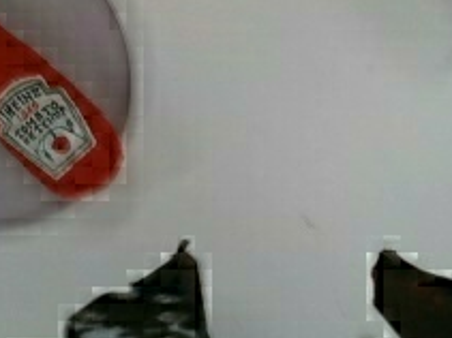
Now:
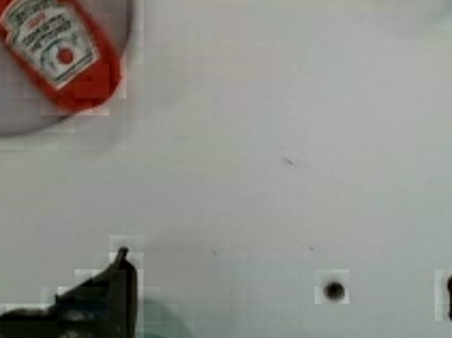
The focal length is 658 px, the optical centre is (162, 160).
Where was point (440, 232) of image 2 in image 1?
[436, 119]
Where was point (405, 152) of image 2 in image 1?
[394, 38]
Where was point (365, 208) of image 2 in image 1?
[356, 101]
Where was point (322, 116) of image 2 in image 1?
[303, 7]
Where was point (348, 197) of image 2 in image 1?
[337, 92]
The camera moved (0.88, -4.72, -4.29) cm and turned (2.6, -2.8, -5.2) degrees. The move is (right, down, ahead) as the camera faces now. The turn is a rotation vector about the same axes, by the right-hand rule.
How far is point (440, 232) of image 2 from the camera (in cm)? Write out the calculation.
Match in image 1: (436, 119)
Lens distortion: small
Corrected for the turn = (436, 119) rotated by (-2.6, 2.8, 5.2) degrees = (476, 175)
Disparity in y = 175 − 232 = -57 px
Pixels from centre = 175 − 160 = 15 px
Depth = (focal length × move down − pixels from centre × move ahead) / disparity = (658 × (-4.72) − 15 × (-4.29)) / (-57) = (-3105.76 − (-64.35)) / (-57) = -3041.41 / (-57) = 53.4 cm
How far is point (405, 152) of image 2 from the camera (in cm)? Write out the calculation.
Match in image 1: (394, 38)
Lens distortion: small
Corrected for the turn = (394, 38) rotated by (-2.6, 2.8, 5.2) degrees = (438, 90)
Disparity in y = 90 − 152 = -62 px
Pixels from centre = 90 − 160 = -70 px
Depth = (focal length × move down − pixels from centre × move ahead) / disparity = (658 × (-4.72) − (-70) × (-4.29)) / (-62) = (-3105.76 − 300.3) / (-62) = -3406.06 / (-62) = 54.9 cm
